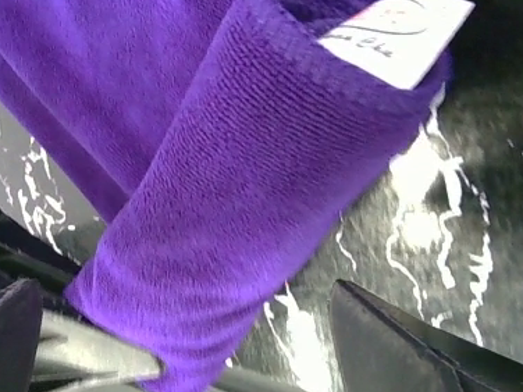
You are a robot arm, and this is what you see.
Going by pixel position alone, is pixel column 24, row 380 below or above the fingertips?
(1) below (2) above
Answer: 1
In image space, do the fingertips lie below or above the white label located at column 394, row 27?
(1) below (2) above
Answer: 1
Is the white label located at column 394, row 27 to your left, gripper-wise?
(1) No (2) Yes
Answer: 1
